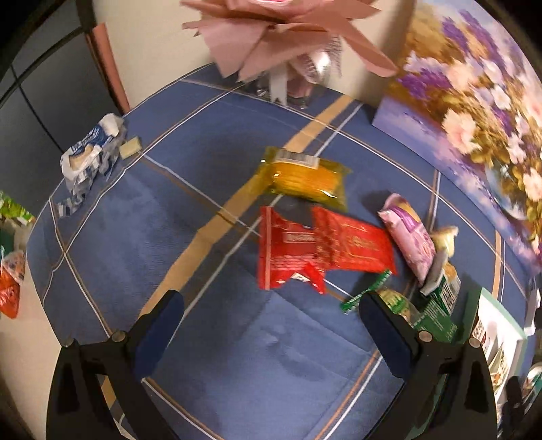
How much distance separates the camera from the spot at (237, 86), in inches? 14.5 in
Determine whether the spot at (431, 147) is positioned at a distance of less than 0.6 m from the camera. yes
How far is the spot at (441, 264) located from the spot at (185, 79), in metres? 0.649 m
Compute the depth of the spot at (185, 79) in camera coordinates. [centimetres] 40.5 cm
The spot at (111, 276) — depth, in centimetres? 20.1 cm
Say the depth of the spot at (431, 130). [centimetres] 24.6 cm
